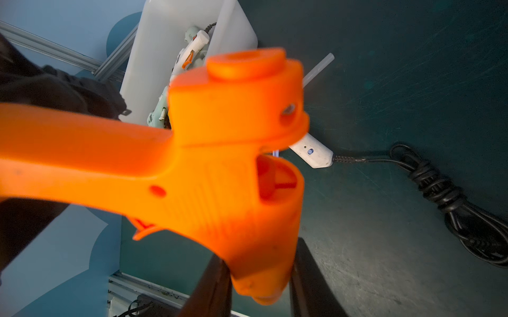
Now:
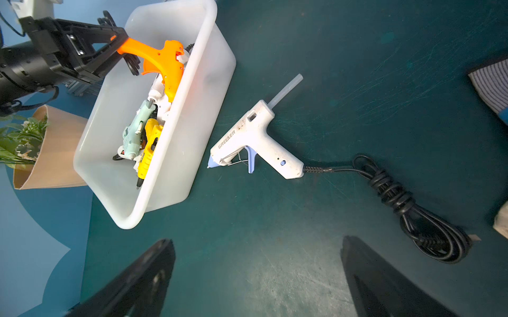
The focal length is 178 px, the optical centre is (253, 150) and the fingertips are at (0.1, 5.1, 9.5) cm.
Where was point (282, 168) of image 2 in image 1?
[310, 157]
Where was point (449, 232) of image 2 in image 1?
[507, 234]
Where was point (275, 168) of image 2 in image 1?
[301, 157]
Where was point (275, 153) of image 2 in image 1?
[301, 141]
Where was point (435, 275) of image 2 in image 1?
[484, 279]
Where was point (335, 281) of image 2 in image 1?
[364, 273]
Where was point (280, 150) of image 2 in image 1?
[307, 138]
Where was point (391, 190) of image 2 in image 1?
[437, 184]
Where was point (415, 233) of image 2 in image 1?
[463, 232]
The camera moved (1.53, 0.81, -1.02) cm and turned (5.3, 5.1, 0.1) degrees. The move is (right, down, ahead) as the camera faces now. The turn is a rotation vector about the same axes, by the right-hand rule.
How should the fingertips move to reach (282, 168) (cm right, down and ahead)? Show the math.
Same point in image 1: (310, 157)
Lens distortion: small
With the camera's turn undone = (310, 157) rotated by (-5.3, -5.1, -0.1) degrees = (293, 173)
Disparity in x = 293 - 282 = 11 px
Pixels from centre = 293 - 253 = 40 px
Depth = (focal length × move right - pixels from centre × move ahead) / disparity = (178 × 1.53 - 40 × (-1.02)) / 11 = (272.34 - (-40.8)) / 11 = 313.14 / 11 = 28.5 cm
Right of the camera ≈ 4.6 cm
Down from the camera ≈ 2.7 cm
From the fingertips = (right, down, depth) - fingertips = (4.6, 2.7, 28.5) - (0.1, 5.1, 9.5) = (4.5, -2.4, 19.0) cm
Between the fingers? no
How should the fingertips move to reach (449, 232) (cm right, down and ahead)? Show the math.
Same point in image 1: (507, 234)
Lens distortion: small
With the camera's turn undone = (507, 234) rotated by (-5.3, -5.1, -0.1) degrees = (474, 244)
Disparity in x = 474 - 449 = 25 px
Pixels from centre = 474 - 253 = 221 px
Depth = (focal length × move right - pixels from centre × move ahead) / disparity = (178 × 1.53 - 221 × (-1.02)) / 25 = (272.34 - (-225.42)) / 25 = 497.76 / 25 = 19.9 cm
Right of the camera ≈ 21.9 cm
Down from the camera ≈ 8.6 cm
From the fingertips = (right, down, depth) - fingertips = (21.9, 8.6, 19.9) - (0.1, 5.1, 9.5) = (21.8, 3.5, 10.4) cm
Between the fingers? no
